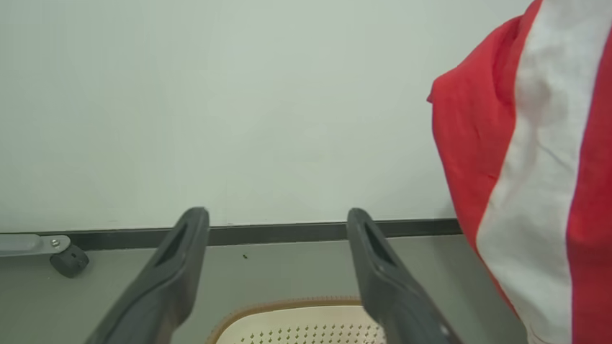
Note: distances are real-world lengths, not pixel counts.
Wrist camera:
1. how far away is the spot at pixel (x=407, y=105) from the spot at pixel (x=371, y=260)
22.5 inches
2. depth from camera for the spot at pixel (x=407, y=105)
24.7 inches
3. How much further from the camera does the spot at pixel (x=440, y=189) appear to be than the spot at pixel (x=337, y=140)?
4.3 inches
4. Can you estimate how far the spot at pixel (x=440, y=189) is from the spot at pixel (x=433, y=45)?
11.7 inches
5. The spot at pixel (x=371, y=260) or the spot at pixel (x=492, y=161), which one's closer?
the spot at pixel (x=371, y=260)
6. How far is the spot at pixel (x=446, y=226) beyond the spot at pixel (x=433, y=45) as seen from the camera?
8.9 inches
